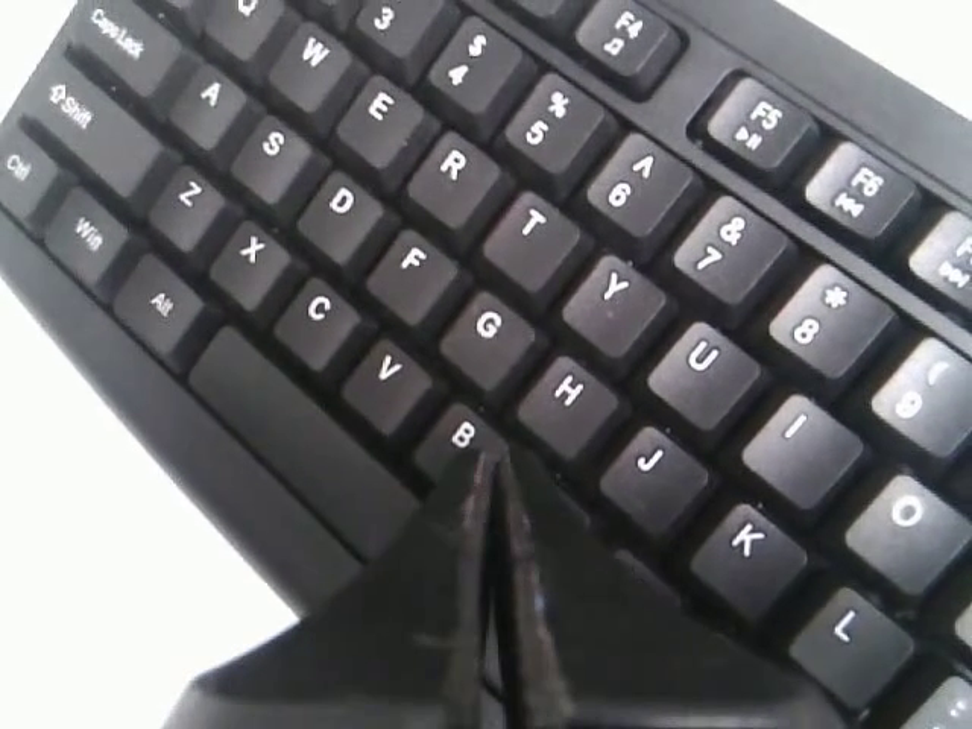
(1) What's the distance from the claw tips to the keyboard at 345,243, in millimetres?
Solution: about 65 millimetres
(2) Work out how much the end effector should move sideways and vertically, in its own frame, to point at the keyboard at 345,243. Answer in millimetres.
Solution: left by 28 millimetres / up by 39 millimetres
